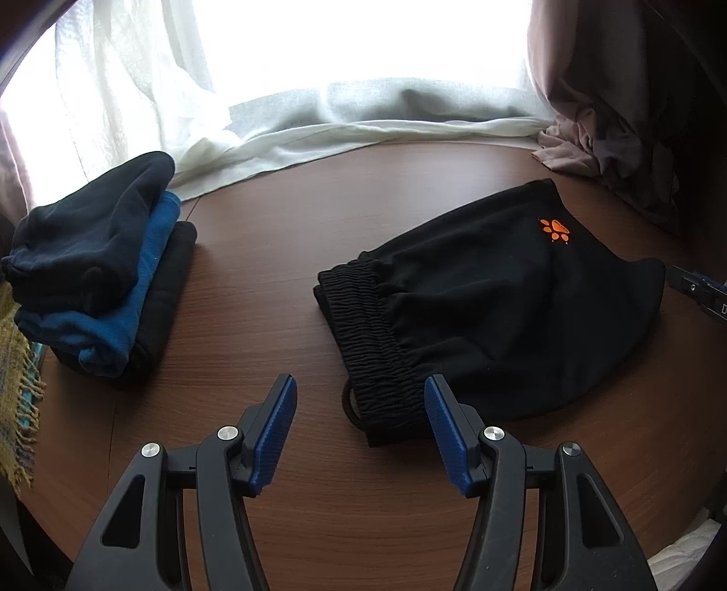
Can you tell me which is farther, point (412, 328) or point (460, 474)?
point (412, 328)

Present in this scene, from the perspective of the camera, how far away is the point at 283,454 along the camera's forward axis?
0.159 metres

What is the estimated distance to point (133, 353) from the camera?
169 mm

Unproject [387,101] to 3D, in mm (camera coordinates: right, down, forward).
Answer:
(52, -378, 411)

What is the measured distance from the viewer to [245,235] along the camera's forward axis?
11.49 inches

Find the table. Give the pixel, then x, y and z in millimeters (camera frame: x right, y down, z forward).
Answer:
(273, 291), at (-76, -13, 239)

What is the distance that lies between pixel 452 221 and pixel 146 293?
0.295 metres

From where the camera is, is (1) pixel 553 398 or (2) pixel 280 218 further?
(2) pixel 280 218

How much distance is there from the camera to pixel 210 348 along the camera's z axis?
0.210 meters

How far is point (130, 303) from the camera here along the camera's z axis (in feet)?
0.547

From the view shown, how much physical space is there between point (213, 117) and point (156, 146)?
12.1cm

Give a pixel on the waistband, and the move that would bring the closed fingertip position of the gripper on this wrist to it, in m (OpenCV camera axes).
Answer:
(377, 337), offset (0.011, -0.016, 0.041)

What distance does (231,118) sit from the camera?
15.86 inches

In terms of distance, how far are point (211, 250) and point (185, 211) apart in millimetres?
148

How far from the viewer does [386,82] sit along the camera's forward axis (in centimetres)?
38.7

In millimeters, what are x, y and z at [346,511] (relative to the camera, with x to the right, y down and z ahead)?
(-8, 124, 136)

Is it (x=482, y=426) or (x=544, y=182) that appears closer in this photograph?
(x=482, y=426)

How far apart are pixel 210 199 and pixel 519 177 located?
46.6cm

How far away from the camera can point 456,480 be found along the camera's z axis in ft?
0.220
